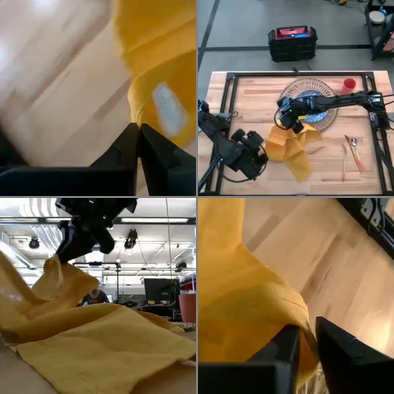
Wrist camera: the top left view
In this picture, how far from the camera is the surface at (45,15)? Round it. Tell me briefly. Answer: About 33 cm from the camera.
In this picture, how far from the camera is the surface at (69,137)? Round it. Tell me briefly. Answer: About 32 cm from the camera.
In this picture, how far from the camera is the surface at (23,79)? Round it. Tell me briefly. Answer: About 35 cm from the camera.
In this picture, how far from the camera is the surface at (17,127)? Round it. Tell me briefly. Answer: About 35 cm from the camera.
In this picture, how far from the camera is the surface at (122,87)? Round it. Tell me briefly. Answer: About 28 cm from the camera.
